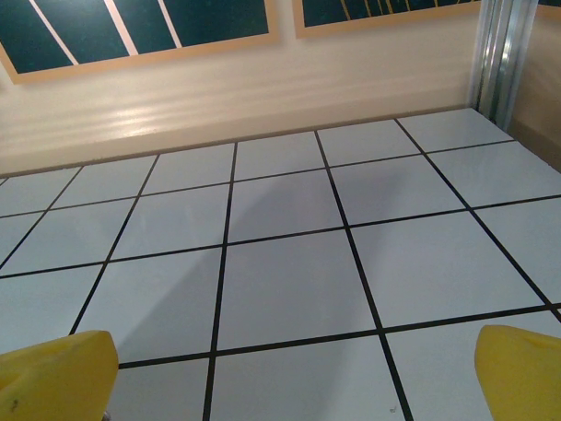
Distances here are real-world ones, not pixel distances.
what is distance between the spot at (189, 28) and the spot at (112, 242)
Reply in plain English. The spot at (189, 28) and the spot at (112, 242) sit about 0.265 m from each other.
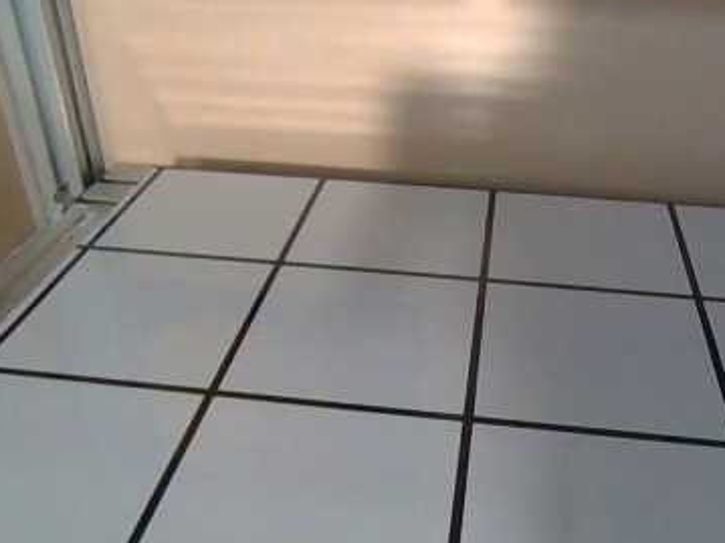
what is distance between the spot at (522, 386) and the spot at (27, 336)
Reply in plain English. The spot at (522, 386) and the spot at (27, 336) sit about 0.209 m from each other.
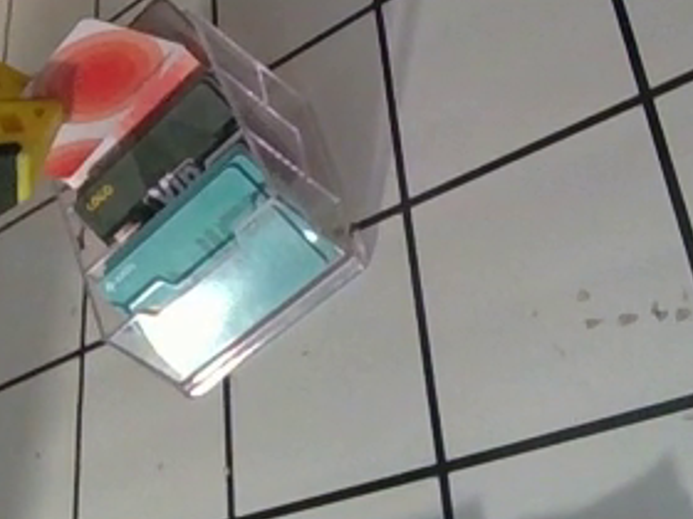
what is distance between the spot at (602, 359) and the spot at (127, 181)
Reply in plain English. The spot at (602, 359) and the spot at (127, 181) sit about 0.206 m from each other.
